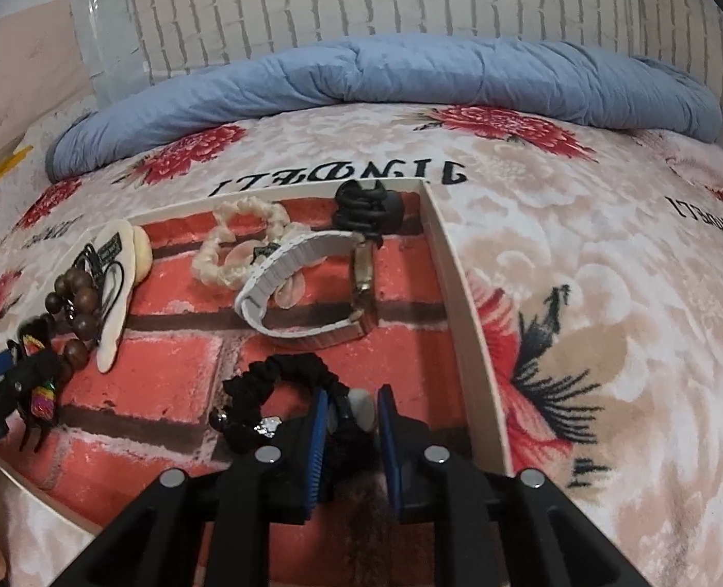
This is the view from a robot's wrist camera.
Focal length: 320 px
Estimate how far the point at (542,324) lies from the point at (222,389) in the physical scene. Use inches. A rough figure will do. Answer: 7 inches
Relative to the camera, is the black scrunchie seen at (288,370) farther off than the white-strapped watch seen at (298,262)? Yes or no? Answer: no
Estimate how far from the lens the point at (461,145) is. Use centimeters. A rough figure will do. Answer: 35 centimeters
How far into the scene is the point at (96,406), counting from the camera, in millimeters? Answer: 134 millimeters
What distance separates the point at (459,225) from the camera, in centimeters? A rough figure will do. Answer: 23 centimeters
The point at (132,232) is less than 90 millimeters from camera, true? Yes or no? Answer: no
